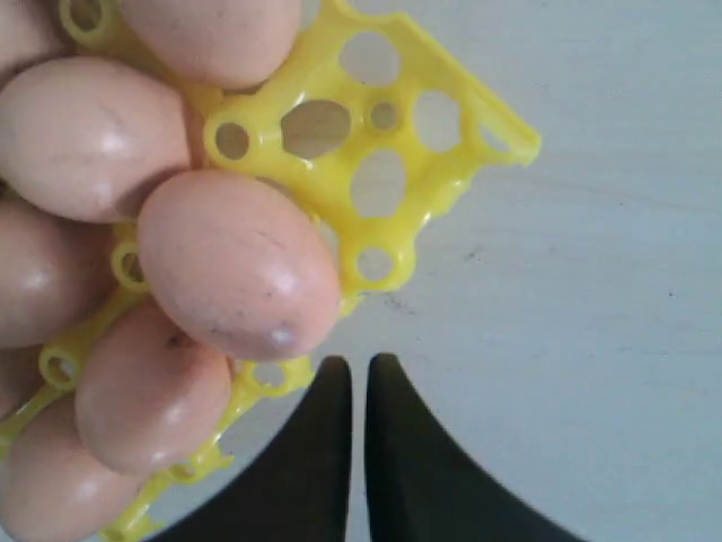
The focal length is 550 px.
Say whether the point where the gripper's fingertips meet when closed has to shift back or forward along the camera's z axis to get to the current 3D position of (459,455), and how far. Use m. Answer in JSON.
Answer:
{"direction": "back", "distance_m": 0.040}

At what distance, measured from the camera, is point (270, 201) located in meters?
0.138

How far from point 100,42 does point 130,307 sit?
0.074 m

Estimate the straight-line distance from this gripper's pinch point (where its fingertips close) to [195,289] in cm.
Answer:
4.4

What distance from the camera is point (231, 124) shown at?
143 millimetres

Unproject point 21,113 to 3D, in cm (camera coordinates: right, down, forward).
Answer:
(-7.9, -3.2, 13.2)

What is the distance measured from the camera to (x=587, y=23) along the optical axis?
16.2 cm

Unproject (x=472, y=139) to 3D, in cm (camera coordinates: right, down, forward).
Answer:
(2.8, -2.7, 13.7)

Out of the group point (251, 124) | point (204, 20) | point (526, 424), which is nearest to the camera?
point (204, 20)

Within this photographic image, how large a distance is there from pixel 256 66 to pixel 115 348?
0.282ft

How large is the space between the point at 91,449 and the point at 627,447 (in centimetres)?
16.9

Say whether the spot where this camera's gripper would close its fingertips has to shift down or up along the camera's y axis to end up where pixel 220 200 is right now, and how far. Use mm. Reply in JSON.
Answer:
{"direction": "up", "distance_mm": 43}

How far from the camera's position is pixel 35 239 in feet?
0.503

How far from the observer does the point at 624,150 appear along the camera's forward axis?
169 millimetres

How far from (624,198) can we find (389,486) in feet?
0.434

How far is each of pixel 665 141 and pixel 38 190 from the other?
17.1 centimetres

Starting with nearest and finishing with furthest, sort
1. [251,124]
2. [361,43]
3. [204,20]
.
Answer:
[204,20], [251,124], [361,43]

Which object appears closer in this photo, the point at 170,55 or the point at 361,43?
the point at 170,55

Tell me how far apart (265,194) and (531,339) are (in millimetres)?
106

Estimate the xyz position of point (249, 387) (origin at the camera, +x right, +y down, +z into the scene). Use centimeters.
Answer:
(-3.5, 4.5, 17.9)

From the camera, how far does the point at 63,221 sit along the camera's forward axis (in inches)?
6.25

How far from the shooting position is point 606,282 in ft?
0.591

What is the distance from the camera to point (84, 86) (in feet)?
0.441

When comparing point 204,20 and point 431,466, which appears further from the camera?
point 204,20

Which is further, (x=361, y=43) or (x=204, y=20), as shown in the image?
(x=361, y=43)

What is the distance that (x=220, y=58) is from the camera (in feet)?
0.421

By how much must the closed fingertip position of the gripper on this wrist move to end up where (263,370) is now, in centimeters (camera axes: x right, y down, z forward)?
(-3.0, 0.8, 6.0)
